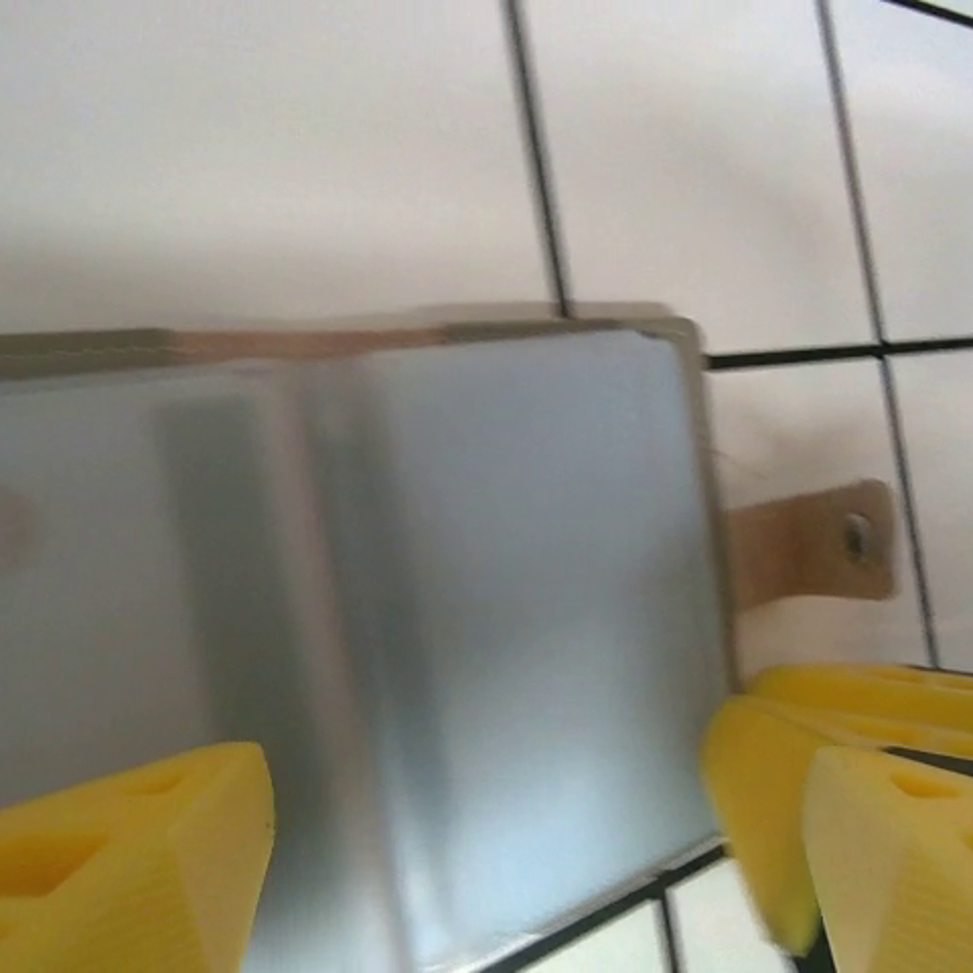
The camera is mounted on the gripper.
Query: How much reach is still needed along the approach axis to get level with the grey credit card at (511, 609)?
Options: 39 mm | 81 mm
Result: 39 mm
